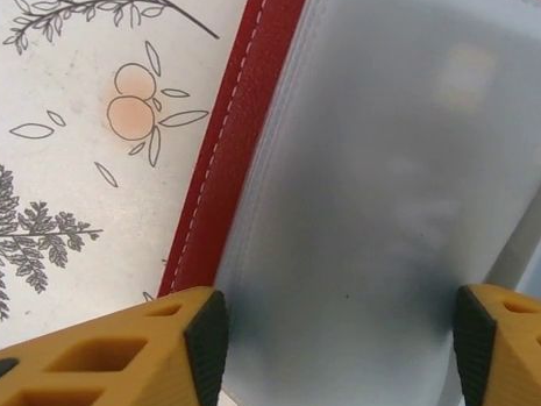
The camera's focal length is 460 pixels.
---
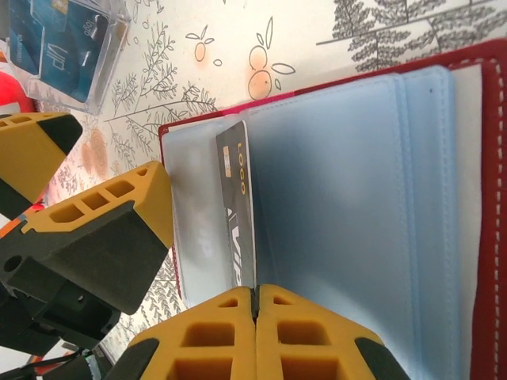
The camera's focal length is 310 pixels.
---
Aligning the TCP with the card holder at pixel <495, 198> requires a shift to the right.
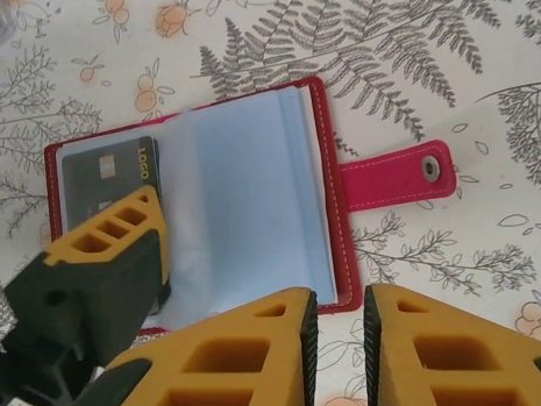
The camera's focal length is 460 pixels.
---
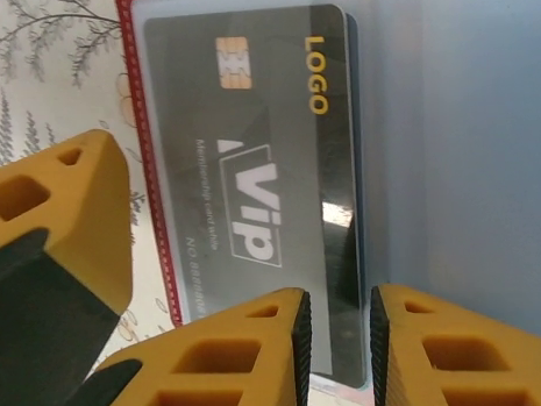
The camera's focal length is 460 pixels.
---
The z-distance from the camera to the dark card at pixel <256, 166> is 4in.
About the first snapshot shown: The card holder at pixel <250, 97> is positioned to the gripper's left.
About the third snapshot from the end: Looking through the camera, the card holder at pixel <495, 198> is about 3in away.
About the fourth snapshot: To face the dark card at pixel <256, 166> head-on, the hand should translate 1in left and 1in up.
